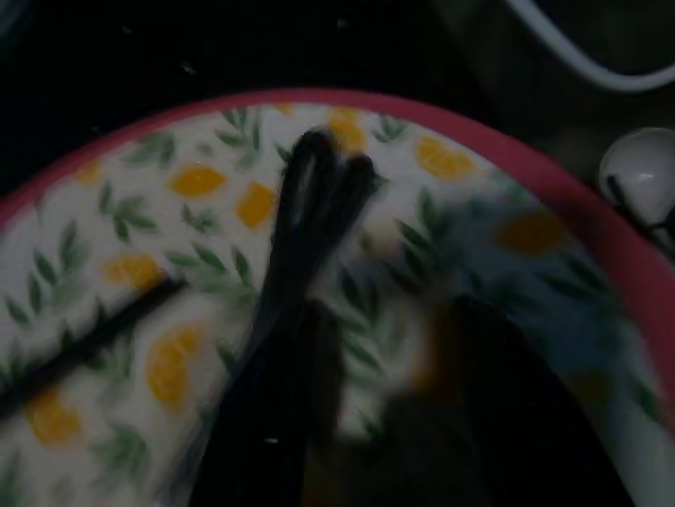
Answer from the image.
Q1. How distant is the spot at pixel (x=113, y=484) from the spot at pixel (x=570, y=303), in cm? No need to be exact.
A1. 13 cm

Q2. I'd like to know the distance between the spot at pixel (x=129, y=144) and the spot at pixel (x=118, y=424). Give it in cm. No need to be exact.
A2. 9 cm

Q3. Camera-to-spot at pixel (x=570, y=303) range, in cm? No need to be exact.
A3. 11 cm

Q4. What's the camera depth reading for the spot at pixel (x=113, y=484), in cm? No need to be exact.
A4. 11 cm

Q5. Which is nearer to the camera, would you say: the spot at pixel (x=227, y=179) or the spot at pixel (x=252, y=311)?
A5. The spot at pixel (x=252, y=311)

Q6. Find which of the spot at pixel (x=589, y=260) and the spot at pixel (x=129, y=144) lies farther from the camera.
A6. The spot at pixel (x=129, y=144)

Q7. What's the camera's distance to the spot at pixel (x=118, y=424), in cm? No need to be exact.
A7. 12 cm

